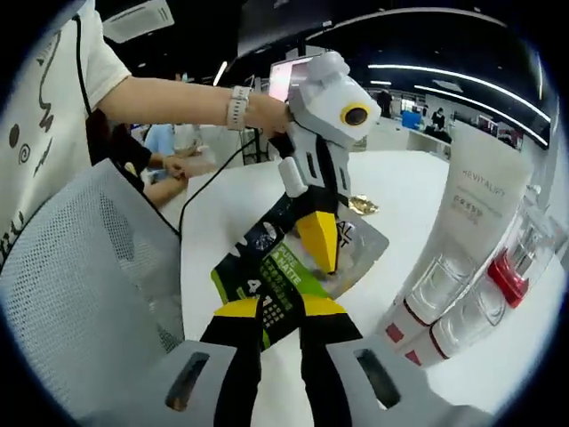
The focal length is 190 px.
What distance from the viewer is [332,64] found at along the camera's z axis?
0.121 m

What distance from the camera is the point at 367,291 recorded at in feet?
0.610

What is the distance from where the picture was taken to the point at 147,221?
0.213 m

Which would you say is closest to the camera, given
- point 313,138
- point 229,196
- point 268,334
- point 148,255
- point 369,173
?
point 268,334

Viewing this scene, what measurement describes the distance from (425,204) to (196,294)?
1.546ft

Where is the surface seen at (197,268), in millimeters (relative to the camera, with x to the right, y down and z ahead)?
(-110, 70, 222)

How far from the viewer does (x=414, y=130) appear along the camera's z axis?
6.058 feet

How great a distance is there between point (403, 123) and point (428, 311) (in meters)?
2.837

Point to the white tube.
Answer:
(462,231)

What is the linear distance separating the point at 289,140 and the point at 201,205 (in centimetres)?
26.1

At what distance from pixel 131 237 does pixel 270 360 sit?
20.8cm

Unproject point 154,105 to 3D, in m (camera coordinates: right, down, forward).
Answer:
(-0.174, -0.149, 0.181)

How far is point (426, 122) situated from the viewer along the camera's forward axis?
181.9 centimetres

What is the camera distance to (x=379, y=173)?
0.478m

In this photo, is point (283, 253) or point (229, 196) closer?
point (283, 253)

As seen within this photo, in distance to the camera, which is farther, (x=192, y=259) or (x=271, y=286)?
(x=192, y=259)

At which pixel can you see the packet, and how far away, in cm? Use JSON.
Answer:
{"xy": [276, 276], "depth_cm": 13.4}

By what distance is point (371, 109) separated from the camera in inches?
5.47

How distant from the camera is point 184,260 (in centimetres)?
23.3
